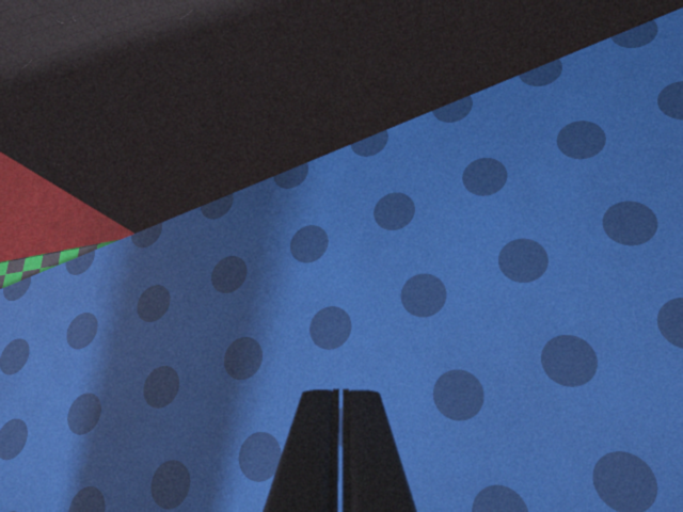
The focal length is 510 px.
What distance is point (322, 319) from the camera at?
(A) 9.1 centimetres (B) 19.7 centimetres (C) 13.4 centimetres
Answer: B
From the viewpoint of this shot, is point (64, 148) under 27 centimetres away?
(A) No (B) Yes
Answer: A
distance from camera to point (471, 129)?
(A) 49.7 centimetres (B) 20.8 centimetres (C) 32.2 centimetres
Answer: B
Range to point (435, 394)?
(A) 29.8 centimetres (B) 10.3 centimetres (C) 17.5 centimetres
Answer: C
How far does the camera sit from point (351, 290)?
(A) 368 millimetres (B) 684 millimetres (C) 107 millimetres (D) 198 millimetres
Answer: D
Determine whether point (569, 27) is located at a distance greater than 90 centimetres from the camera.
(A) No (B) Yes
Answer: A
